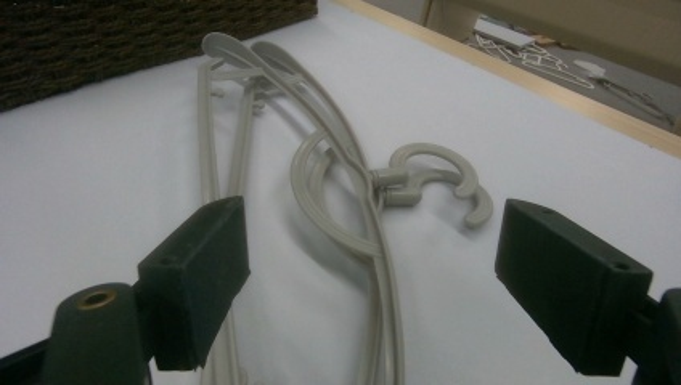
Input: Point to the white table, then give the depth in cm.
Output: (x=97, y=185), 24.2 centimeters
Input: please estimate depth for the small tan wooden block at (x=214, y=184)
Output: This image doesn't seem to have a small tan wooden block in it.
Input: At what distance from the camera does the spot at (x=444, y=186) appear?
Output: 27.3 centimeters
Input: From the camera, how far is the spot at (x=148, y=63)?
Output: 34.6 centimeters
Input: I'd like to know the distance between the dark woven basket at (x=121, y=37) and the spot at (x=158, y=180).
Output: 16.5 centimeters
